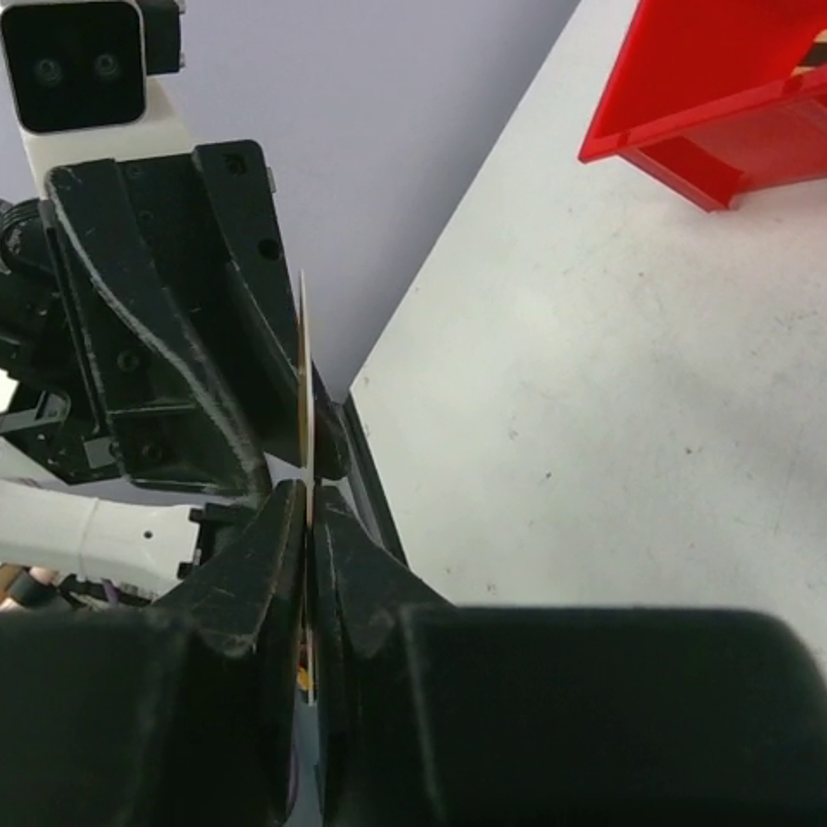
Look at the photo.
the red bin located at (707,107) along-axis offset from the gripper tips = 8.1 inches
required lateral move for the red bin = right
